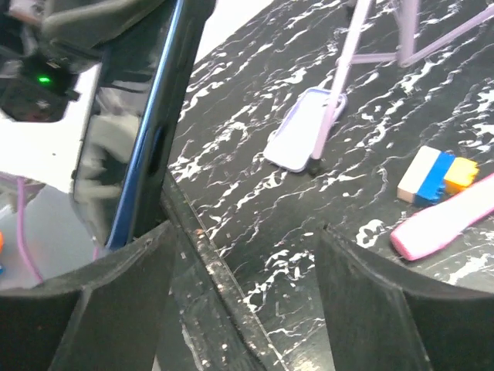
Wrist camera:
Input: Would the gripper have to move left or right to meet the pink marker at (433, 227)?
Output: right
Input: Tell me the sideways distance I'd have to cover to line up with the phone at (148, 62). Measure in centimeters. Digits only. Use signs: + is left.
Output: +3.9
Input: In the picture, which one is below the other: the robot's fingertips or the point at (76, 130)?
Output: The robot's fingertips.
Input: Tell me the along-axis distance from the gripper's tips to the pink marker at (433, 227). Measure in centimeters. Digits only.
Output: 9.5
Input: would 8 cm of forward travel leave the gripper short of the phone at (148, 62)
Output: No.
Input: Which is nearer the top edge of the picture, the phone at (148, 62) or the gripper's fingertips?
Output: The phone at (148, 62).
